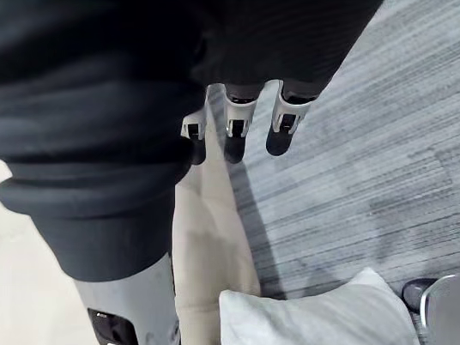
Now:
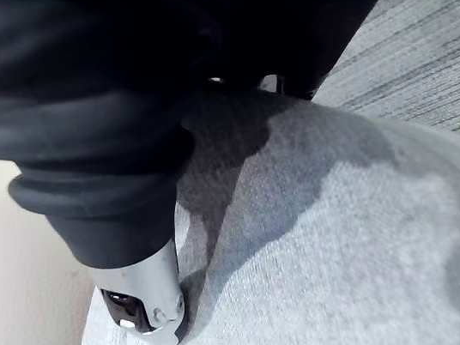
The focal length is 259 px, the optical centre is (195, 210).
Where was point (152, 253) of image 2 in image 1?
on the gripper
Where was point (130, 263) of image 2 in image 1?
on the gripper
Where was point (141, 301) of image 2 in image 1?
on the gripper
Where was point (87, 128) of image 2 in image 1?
on the gripper
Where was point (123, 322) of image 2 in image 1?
on the gripper
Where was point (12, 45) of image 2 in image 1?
on the gripper
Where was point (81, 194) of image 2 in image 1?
on the gripper
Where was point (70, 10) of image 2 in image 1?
on the gripper
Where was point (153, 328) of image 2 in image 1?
on the gripper
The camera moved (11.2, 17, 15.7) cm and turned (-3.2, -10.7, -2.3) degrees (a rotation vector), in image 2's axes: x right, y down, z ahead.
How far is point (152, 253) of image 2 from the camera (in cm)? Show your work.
Match in image 1: it moves with the camera, so can't triangulate
Depth ≈ 6.4 cm
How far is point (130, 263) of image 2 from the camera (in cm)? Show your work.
Match in image 1: it moves with the camera, so can't triangulate
Depth ≈ 6.3 cm
